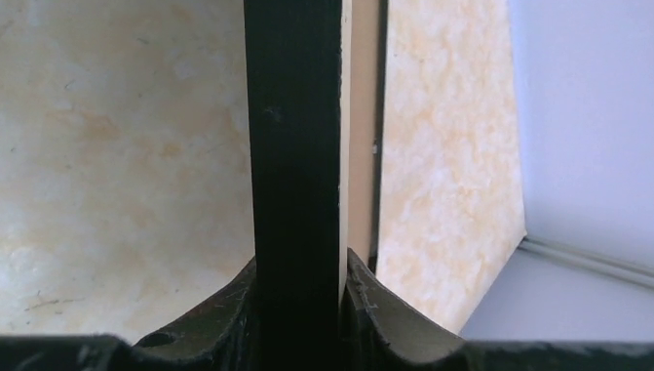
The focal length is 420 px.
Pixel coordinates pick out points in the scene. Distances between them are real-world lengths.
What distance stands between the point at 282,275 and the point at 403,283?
1.505 feet

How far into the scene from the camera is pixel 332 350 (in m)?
0.103

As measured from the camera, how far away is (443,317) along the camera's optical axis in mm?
632

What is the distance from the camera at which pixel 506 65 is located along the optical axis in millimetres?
605

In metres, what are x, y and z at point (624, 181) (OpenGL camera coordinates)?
(0.449, 0.007, -0.640)

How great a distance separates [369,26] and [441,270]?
358 millimetres

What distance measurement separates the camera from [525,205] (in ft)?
2.582

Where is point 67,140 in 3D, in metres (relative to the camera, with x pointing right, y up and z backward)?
(-0.152, 0.027, -0.242)

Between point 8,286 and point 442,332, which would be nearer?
point 442,332

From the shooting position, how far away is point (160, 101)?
27.6 cm

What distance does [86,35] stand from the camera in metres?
0.238

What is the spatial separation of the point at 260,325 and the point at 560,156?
28.00 inches

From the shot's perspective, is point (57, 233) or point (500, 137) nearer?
point (57, 233)

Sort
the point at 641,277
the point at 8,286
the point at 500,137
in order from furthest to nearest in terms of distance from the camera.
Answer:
the point at 641,277 > the point at 500,137 > the point at 8,286

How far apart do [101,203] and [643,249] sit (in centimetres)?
79.2

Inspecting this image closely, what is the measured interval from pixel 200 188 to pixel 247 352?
242 mm

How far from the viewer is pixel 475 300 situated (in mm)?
699

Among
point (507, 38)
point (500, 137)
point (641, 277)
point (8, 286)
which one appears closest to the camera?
point (8, 286)

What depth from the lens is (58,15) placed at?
0.745 ft

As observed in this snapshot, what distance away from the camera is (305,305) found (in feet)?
0.328

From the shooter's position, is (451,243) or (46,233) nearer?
(46,233)

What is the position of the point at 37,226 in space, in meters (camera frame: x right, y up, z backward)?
(-0.169, -0.024, -0.240)
